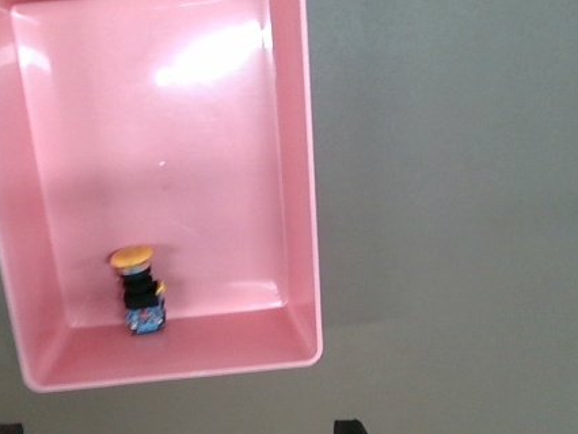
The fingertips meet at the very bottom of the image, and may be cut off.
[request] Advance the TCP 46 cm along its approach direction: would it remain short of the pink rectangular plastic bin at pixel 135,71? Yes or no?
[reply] no
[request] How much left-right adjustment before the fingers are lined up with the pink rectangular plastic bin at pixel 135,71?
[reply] 5.6 cm to the left.
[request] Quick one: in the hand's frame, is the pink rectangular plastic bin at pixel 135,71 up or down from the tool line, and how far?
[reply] 17.1 cm up.
